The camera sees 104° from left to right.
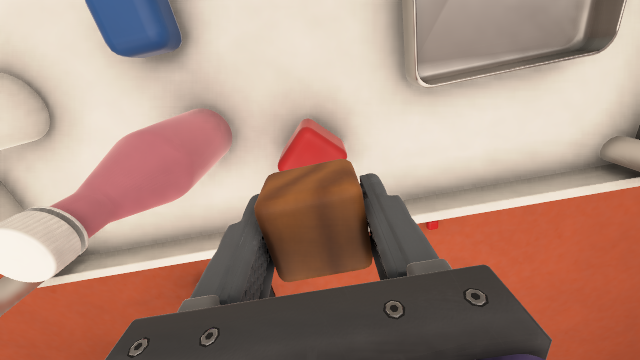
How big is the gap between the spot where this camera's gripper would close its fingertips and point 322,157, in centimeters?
7.1

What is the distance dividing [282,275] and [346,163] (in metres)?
0.07

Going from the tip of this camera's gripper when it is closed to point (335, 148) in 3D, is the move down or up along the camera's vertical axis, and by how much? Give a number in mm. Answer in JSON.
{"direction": "up", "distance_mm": 42}

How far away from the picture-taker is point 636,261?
1.40 meters

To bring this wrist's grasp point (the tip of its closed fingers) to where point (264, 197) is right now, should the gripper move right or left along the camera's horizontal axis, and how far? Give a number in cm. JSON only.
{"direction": "left", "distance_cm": 2.3}

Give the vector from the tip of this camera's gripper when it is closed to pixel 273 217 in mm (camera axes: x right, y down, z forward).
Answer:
(-19, 2, -43)

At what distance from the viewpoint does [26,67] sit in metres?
0.23

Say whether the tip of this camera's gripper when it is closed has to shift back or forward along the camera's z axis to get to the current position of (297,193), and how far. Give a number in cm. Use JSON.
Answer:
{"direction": "back", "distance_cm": 4.3}

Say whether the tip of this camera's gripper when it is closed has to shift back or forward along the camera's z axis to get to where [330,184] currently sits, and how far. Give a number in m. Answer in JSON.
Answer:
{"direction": "back", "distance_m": 0.043}

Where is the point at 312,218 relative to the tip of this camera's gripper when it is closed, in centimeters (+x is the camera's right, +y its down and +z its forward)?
(-0.2, 0.2, -4.3)

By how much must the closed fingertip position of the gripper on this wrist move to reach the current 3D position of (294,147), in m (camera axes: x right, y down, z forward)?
(-0.020, -0.042, 0.059)

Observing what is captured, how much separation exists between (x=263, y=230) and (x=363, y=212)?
46 millimetres

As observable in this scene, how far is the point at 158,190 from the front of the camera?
0.15 meters

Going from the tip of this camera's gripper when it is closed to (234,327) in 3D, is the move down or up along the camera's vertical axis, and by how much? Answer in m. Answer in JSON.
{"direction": "down", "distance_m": 0.021}

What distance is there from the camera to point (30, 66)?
0.23 m

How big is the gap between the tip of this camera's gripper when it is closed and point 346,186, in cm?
4.9

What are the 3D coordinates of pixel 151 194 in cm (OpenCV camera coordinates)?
(-9.6, 0.8, 14.3)

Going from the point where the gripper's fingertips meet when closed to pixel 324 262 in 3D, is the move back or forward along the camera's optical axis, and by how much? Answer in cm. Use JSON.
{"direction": "back", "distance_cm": 3.2}

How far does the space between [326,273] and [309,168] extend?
5.4 cm

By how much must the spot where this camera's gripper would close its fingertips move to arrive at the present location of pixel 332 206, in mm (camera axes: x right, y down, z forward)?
(7, -3, -45)
